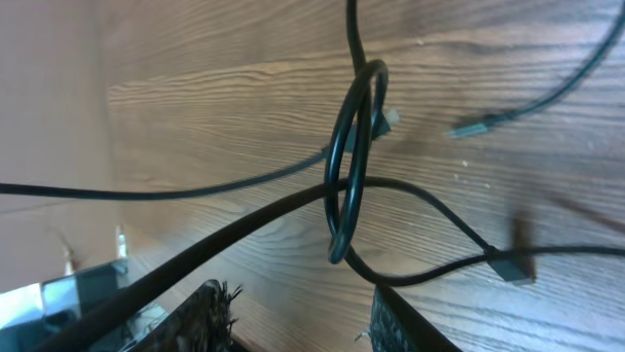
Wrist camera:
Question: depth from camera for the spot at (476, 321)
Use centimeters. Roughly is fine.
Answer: 24 centimetres

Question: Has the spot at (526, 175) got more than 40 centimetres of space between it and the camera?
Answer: no

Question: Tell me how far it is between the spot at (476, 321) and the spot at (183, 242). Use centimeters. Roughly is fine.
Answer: 44 centimetres

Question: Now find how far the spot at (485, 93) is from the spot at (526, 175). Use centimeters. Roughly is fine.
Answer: 6 centimetres

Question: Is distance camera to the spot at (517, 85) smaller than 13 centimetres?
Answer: no

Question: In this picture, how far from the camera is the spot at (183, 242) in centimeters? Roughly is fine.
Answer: 53 centimetres

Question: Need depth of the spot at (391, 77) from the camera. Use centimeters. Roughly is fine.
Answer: 25 centimetres

